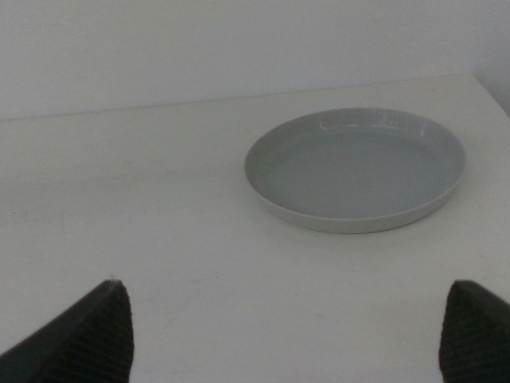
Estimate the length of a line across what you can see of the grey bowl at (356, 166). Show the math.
Actual size ≈ 17.7 cm
Opposite edges: (244, 171), (462, 171)
Apparent size = 462 - 244 = 218 px
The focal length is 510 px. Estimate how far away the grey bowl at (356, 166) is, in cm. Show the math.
Depth = focal length * actual size / apparent size = 510 * 17.7 / 218 = 41.4 cm
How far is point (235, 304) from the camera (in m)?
0.34
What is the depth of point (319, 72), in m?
0.61
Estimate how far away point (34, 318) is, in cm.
34.6
